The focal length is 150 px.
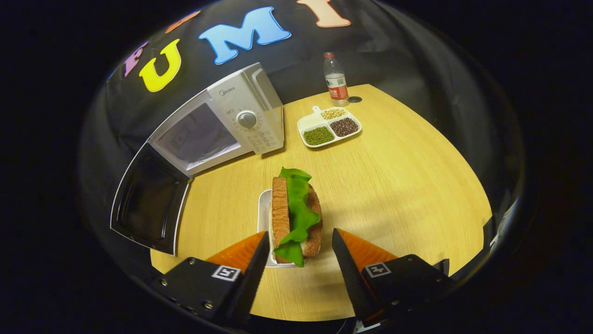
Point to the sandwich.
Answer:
(296, 213)

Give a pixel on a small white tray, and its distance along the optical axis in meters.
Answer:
(263, 208), 0.242 meters

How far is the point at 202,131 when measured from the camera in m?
0.35

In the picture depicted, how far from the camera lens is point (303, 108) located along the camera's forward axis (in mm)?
492

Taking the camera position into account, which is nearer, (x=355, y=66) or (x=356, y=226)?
(x=356, y=226)

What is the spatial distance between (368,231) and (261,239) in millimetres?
172

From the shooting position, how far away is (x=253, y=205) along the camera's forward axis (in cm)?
31.5

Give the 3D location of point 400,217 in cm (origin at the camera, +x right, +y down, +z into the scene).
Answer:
(17.2, 9.0, 19.0)

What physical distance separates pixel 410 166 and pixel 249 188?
0.37m

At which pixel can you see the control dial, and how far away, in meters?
(247, 120), 0.288 meters

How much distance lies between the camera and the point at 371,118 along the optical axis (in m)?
0.35

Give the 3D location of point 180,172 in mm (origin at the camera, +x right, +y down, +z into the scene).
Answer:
(-448, 10, 434)

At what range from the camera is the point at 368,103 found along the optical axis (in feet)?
1.30

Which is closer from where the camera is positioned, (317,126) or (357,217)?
(357,217)

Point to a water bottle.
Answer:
[335,79]

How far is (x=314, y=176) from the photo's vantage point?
30.4 cm

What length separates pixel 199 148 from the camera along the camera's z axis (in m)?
0.41

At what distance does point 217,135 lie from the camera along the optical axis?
379 mm

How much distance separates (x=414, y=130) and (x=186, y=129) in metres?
0.62

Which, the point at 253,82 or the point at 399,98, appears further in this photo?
the point at 399,98

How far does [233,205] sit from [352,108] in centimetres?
46.5

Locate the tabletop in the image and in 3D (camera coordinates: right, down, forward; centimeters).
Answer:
[407,186], at (20.4, 3.4, 21.5)

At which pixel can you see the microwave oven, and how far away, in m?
[217, 128], 0.356 m
